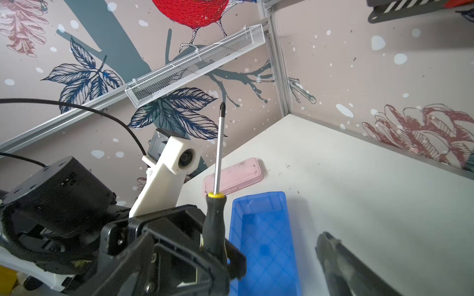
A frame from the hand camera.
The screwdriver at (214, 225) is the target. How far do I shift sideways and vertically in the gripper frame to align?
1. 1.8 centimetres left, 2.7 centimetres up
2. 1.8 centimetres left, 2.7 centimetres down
2. 1.8 centimetres left, 2.7 centimetres down
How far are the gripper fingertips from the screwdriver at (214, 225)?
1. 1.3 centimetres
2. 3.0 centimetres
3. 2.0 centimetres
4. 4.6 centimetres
4. 4.6 centimetres
